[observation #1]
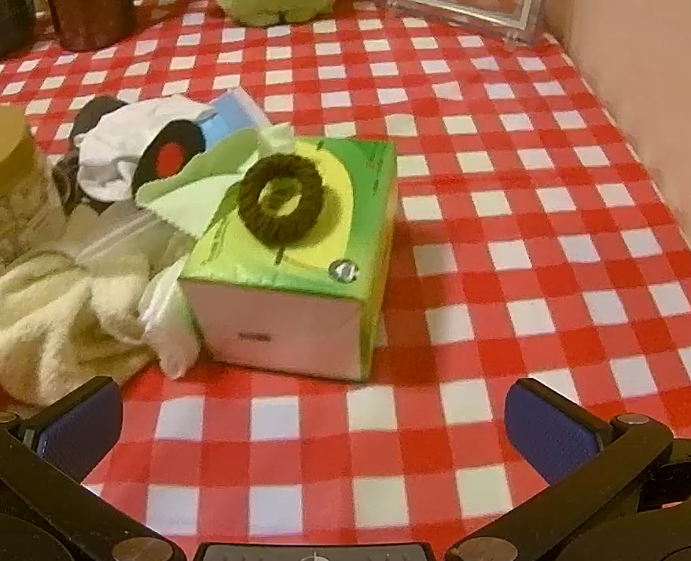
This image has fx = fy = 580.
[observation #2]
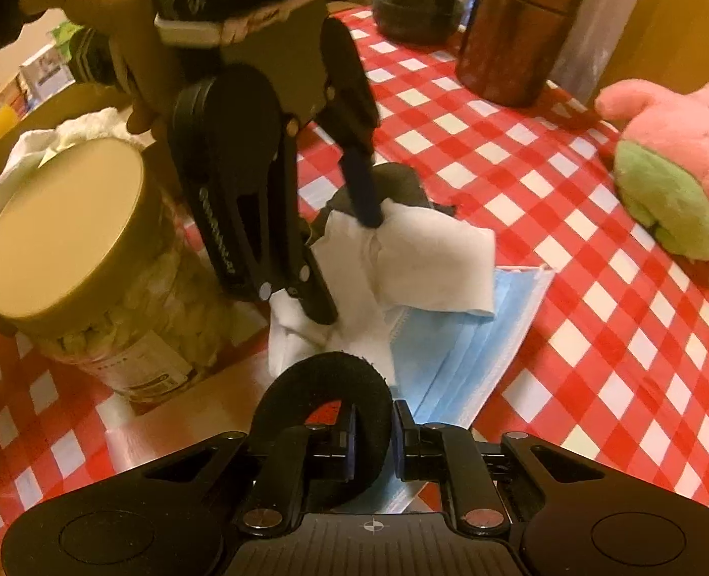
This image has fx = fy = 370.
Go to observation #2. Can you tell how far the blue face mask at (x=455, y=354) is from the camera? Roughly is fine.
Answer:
~20 centimetres
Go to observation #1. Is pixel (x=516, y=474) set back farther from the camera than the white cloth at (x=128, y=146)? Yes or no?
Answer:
no
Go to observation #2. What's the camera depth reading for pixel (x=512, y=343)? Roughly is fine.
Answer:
~18 centimetres
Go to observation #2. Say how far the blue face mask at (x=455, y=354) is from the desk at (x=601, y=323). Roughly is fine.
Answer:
~14 centimetres
